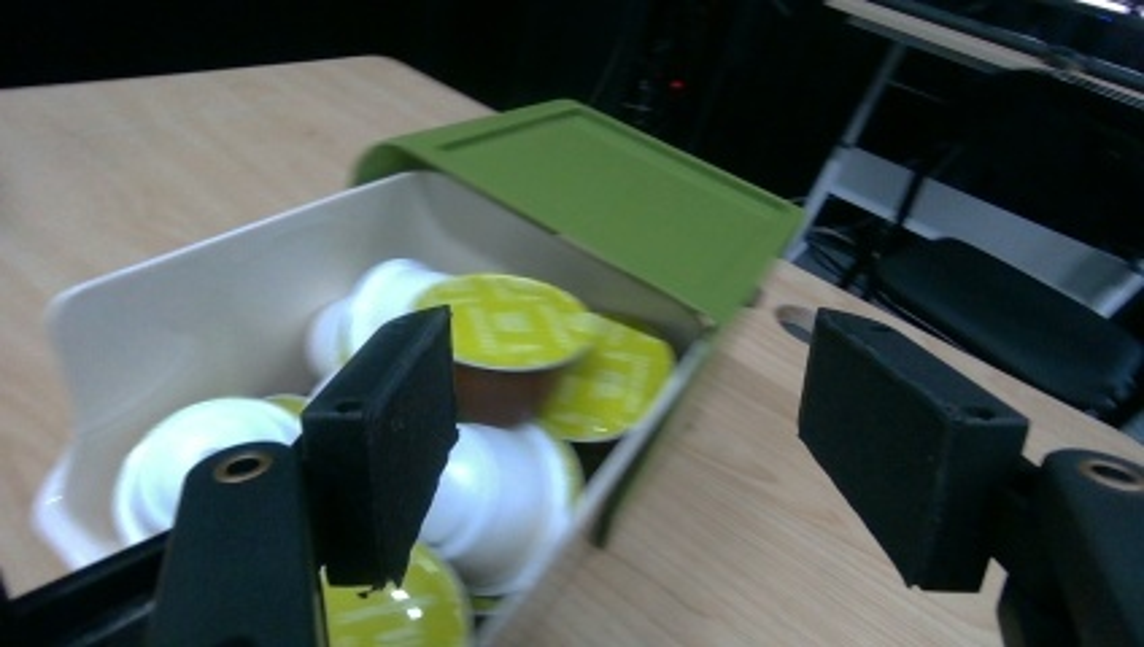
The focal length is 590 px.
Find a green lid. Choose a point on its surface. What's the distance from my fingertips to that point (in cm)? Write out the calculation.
Where the fingertips would meet: pixel (617, 357), depth ≈ 11.2 cm
Green lid: pixel (681, 225), depth ≈ 22.6 cm
Forward = object depth - fingertip depth = 22.6 - 11.2 = 11.4 cm
Right of the fingertips ≈ 3.4 cm
Down from the fingertips ≈ -4.4 cm
Distance = √(forward² + right² + down²) = √(11.4² + 3.4² + (-4.4)²) = 12.7 cm
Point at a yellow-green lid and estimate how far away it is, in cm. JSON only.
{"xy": [522, 322], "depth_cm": 16.9}
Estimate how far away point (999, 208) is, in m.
1.484
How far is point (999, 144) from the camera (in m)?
1.263
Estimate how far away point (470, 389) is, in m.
0.162
